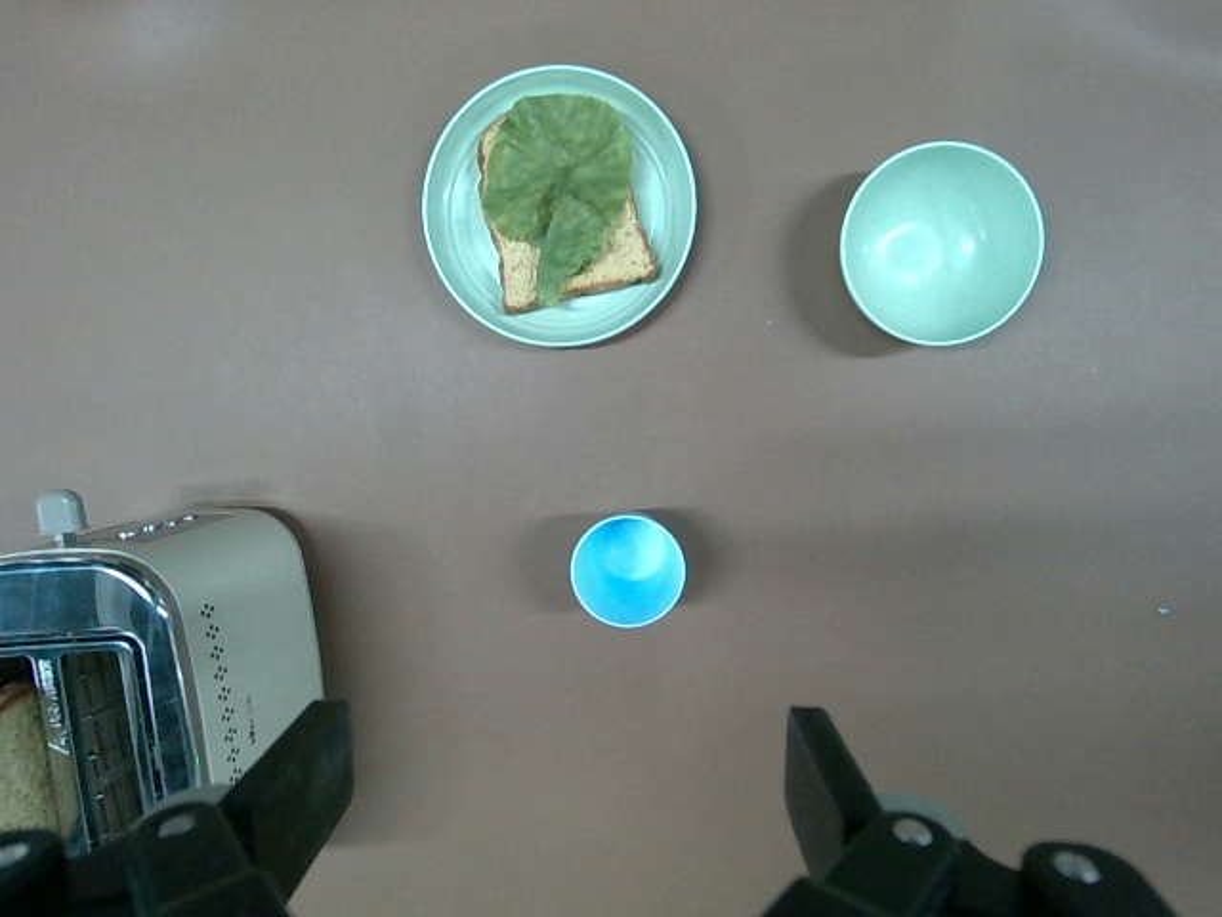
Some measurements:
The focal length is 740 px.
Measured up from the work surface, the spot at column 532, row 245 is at 25 mm.
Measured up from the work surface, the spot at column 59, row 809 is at 168 mm.
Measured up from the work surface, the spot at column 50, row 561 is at 182 mm.
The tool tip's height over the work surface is 414 mm.
